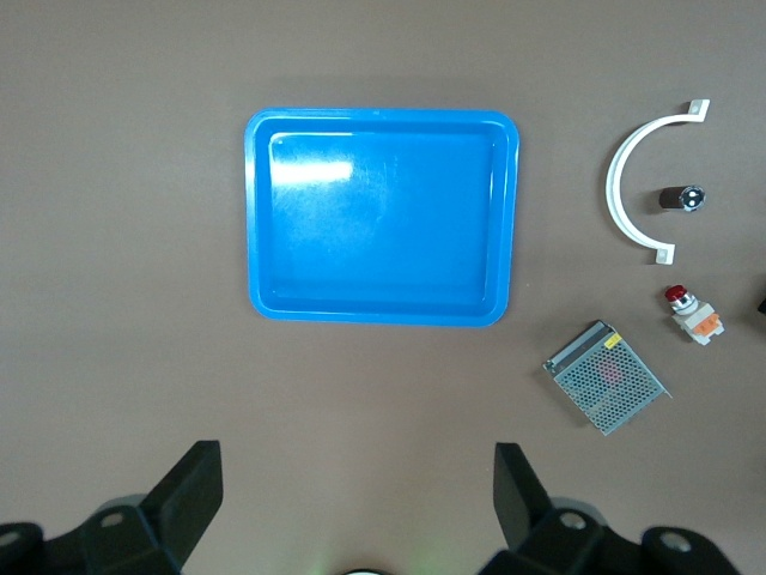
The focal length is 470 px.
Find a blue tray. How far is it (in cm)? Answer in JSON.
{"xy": [381, 209], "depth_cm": 60.4}
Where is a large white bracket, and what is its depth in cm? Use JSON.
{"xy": [698, 108], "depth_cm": 54.6}
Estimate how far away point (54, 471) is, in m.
0.702
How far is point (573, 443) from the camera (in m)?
0.658
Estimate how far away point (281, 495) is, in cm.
69.4
